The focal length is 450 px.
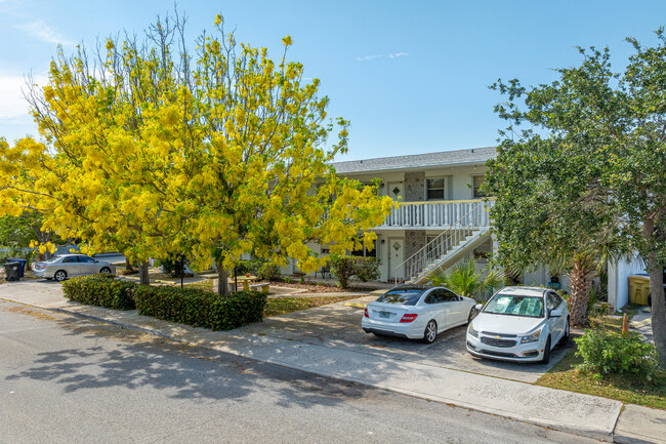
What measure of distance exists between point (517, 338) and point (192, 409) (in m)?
6.40

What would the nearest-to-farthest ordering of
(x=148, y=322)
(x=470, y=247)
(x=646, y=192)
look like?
(x=646, y=192)
(x=148, y=322)
(x=470, y=247)

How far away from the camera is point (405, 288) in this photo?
12164 millimetres

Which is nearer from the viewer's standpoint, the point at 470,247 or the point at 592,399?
the point at 592,399

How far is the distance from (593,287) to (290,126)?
1220 cm

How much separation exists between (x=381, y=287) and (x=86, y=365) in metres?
13.3

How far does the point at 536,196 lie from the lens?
26.2 feet

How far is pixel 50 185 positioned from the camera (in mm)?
11523

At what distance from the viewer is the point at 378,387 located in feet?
26.7

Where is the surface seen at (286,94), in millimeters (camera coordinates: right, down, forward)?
(-1322, -3602, 12641)

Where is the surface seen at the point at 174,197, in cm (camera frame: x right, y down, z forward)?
(-407, -63, 1147)

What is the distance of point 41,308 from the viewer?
1689 centimetres

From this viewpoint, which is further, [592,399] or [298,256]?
[298,256]

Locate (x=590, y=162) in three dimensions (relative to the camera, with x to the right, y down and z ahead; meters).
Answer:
(4.38, -1.01, 7.58)

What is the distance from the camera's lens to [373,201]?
11992mm

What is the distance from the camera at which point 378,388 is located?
8133 millimetres

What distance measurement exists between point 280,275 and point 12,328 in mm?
12929

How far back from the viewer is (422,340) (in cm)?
1130

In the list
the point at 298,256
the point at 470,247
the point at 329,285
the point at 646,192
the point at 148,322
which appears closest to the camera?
the point at 646,192

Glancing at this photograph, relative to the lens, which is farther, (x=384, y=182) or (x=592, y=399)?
(x=384, y=182)

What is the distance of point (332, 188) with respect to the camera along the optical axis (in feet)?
40.8

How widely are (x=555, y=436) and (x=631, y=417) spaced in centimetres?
139

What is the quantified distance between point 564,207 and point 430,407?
167 inches
